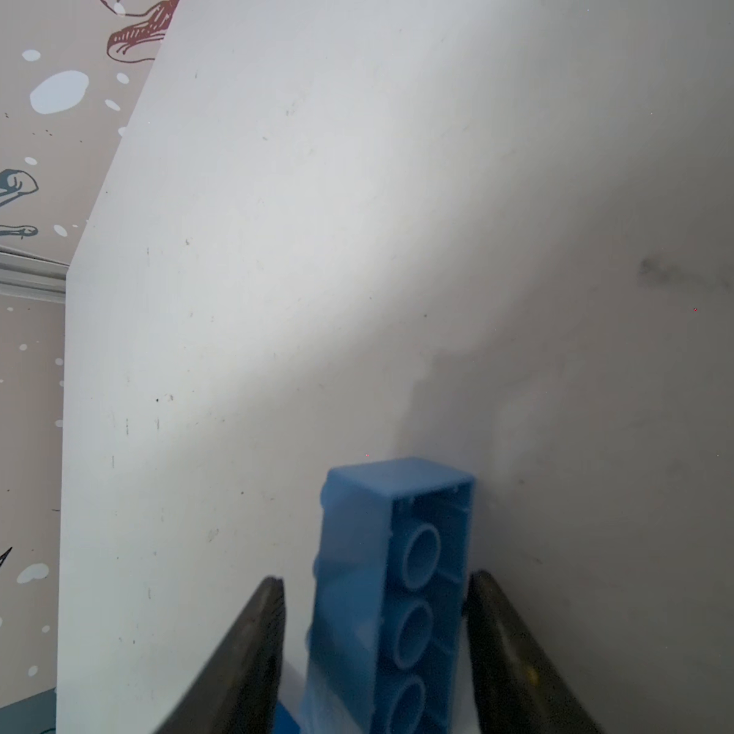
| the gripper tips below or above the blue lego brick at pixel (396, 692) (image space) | above |
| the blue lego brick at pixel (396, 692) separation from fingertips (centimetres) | 2.0 |
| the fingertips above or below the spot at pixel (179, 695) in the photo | above |
